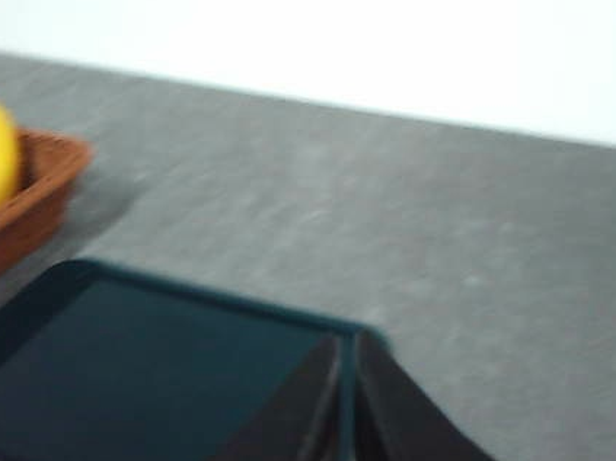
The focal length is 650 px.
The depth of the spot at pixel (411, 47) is 70.6 cm.
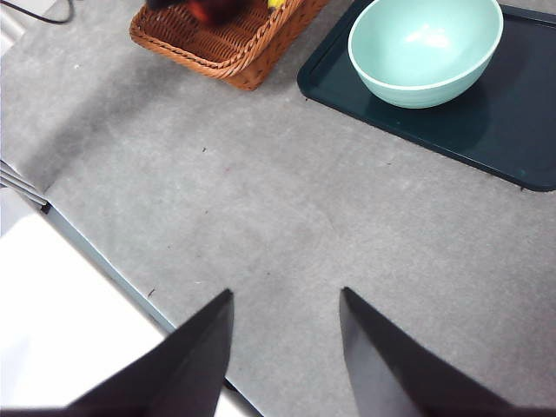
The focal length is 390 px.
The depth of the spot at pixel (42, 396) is 36.0 cm.
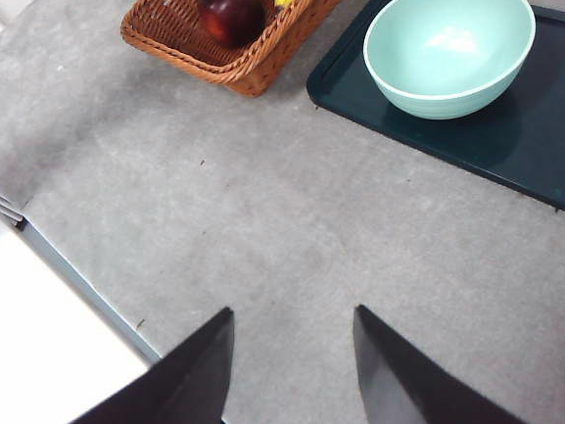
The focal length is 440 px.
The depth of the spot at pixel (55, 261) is 44.2 cm.
